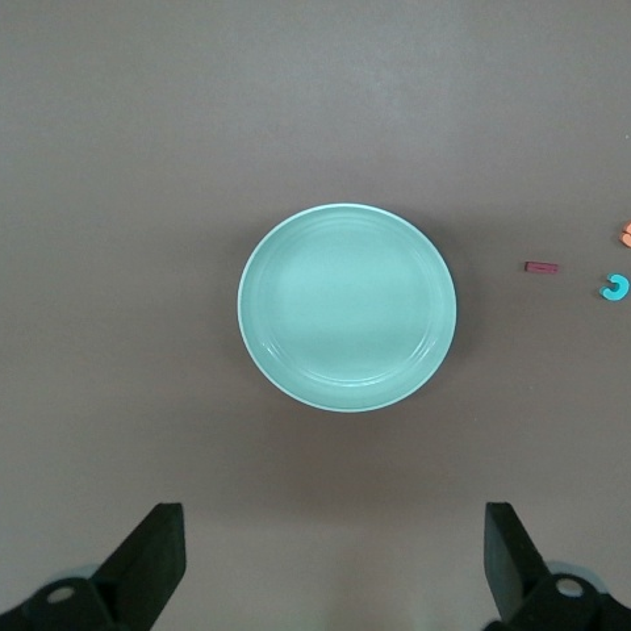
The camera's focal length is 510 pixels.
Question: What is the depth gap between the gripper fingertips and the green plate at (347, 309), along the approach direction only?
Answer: 32.1 centimeters

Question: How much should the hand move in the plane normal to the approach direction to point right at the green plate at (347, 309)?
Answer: 1.0 centimeters left, 4.5 centimeters up

